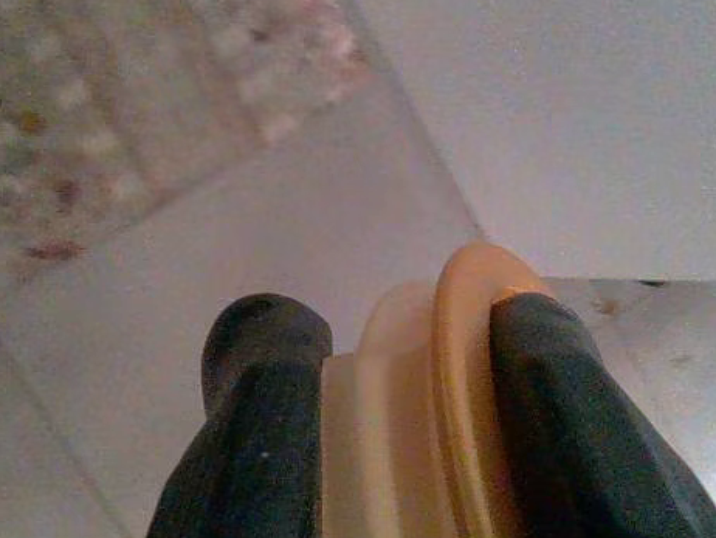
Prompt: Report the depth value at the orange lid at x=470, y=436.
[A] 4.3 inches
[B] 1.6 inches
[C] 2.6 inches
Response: [C] 2.6 inches

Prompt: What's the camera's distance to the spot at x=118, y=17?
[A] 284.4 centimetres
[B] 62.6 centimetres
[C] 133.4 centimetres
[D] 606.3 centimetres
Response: [B] 62.6 centimetres

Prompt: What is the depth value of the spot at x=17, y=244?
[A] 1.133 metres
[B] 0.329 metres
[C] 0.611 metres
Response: [C] 0.611 metres

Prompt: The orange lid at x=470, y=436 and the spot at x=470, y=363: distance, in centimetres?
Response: 1.1 centimetres

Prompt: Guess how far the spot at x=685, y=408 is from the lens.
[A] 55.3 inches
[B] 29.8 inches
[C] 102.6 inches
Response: [B] 29.8 inches

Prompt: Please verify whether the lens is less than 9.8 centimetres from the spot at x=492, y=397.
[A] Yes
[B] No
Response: [A] Yes

